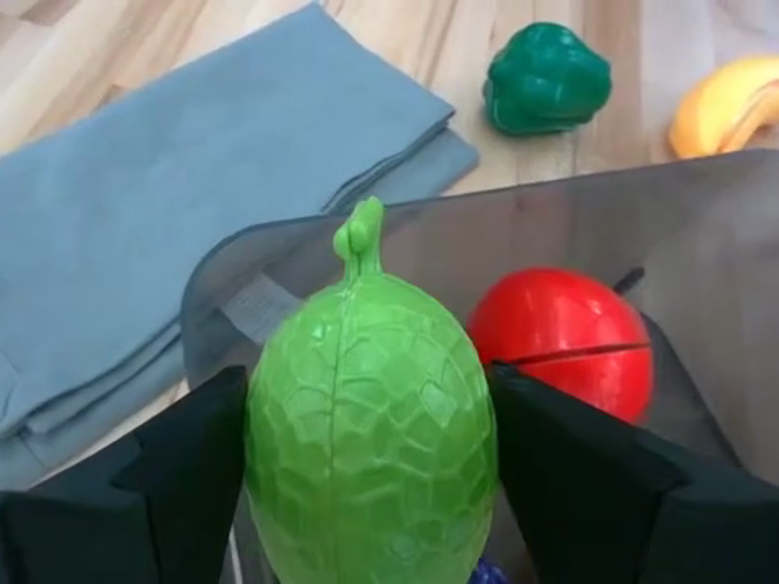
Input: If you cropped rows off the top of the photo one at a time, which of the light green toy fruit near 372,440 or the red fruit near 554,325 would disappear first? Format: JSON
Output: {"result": "the red fruit"}
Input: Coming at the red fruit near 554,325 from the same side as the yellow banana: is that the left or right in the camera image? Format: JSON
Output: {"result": "right"}
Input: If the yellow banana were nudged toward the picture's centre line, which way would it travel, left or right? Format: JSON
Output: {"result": "left"}
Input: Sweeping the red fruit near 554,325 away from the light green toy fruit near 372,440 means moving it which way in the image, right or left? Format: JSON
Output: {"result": "right"}
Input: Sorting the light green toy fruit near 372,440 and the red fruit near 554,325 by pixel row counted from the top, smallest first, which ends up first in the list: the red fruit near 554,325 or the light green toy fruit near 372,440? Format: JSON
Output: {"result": "the red fruit"}
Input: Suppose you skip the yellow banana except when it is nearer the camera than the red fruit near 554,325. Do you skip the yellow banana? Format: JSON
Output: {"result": "yes"}
